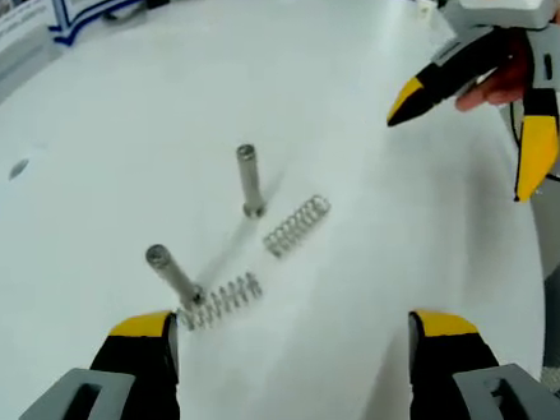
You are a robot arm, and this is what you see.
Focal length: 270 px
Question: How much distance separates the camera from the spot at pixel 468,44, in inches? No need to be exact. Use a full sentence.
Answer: The range from the camera to the spot at pixel 468,44 is 6 inches.

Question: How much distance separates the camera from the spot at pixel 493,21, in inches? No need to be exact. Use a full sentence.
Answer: The range from the camera to the spot at pixel 493,21 is 5 inches.

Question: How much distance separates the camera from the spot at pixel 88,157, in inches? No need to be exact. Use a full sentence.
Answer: The range from the camera to the spot at pixel 88,157 is 9 inches.

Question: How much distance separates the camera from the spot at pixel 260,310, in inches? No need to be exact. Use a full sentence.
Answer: The range from the camera to the spot at pixel 260,310 is 6 inches.

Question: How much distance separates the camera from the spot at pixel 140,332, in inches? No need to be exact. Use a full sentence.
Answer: The range from the camera to the spot at pixel 140,332 is 3 inches.

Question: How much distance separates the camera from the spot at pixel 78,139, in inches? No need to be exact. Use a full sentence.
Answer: The range from the camera to the spot at pixel 78,139 is 10 inches.

